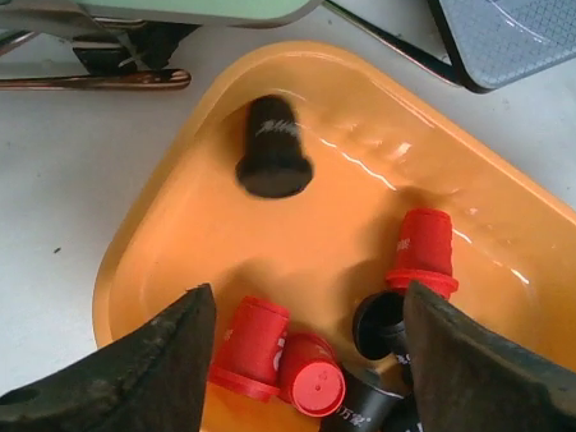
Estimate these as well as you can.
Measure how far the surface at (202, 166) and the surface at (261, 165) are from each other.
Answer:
About 32 millimetres.
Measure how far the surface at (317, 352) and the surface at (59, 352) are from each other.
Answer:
About 120 millimetres.
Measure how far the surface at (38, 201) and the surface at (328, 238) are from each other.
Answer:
About 142 millimetres.
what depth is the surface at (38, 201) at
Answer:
About 228 millimetres.
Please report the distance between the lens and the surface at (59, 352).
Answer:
About 228 millimetres.
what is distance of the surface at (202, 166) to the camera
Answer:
About 243 millimetres.
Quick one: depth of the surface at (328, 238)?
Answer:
About 264 millimetres.
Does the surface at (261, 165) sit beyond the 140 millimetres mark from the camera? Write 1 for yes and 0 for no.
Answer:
1
